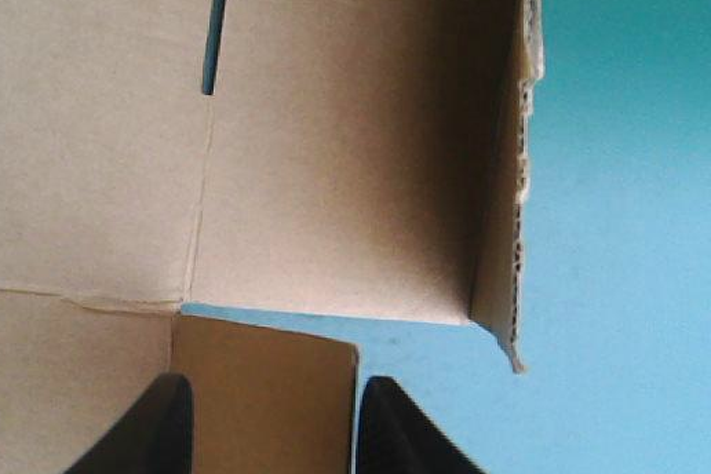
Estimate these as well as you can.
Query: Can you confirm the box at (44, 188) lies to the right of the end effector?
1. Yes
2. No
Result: 2
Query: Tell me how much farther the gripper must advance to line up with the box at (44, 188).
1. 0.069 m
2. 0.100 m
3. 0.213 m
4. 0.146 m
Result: 1
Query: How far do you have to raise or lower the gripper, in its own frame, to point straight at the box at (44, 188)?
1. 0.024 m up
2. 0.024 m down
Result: 1
